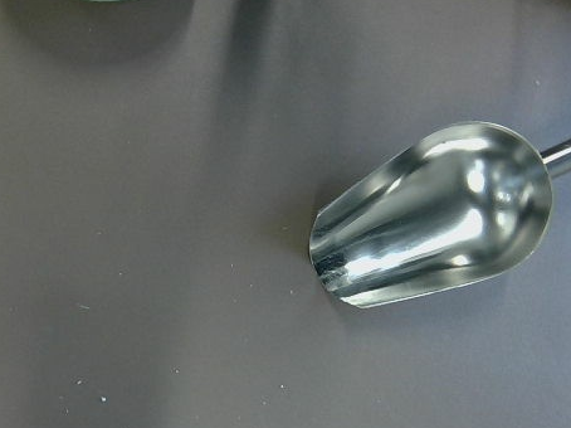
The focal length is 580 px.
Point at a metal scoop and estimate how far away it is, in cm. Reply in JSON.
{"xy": [454, 212], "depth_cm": 37.4}
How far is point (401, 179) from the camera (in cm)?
37.9
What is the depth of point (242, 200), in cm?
39.6
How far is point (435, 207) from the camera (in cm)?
37.5
